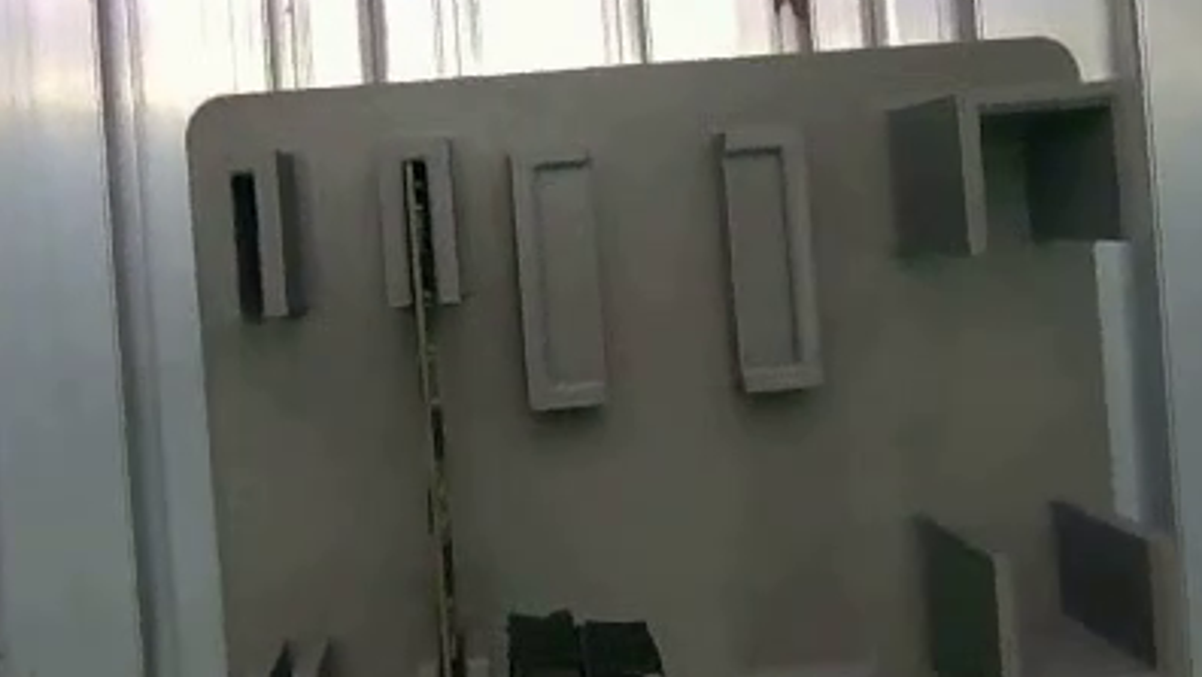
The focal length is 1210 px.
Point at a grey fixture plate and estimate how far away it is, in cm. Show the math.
Location: (726, 517)
Edge pixels: (216, 493), (1103, 431)
Apparent span = √((1103 - 216)² + (493 - 431)²) = 889 px
True span ≈ 20.6 cm
Distance from the camera = focal length · true span / apparent span = 1210 · 20.6 / 889 = 28.0 cm
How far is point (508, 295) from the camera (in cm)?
27.5
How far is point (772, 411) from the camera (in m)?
0.276
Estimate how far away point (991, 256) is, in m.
0.279
